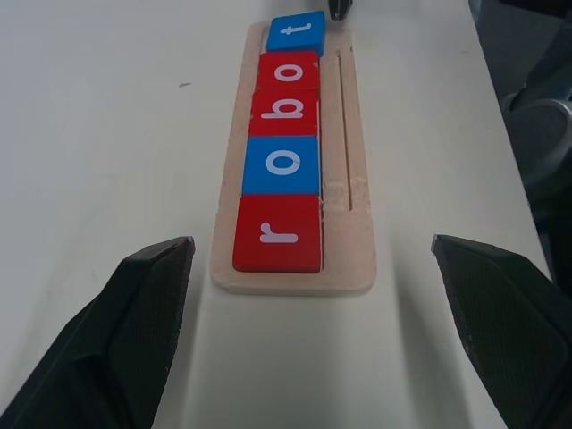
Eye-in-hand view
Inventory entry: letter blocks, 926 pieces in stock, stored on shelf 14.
Prompt: What's the z-distance of the point at (51, 349) from the camera? I need it in cm.
Response: ~6.1 cm

Prompt: From where the camera is, is the point at (281, 137) the more distant one compared to the point at (203, 329)?
Response: yes

Prompt: camera to the point at (104, 300) longer than camera to the wooden tray at (353, 160)?
Response: no

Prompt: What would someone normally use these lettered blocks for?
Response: Spelling out words

Prompt: Depth to the point at (212, 80), please. I need it in cm.
Response: ~19.6 cm

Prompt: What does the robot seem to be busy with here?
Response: It seems to be spelling a word by placing letter tiles in a wooden tray.

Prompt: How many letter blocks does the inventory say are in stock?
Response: The inventory lists 926 pieces in stock.

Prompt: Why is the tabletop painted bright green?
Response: It isn't green; it's whitish.

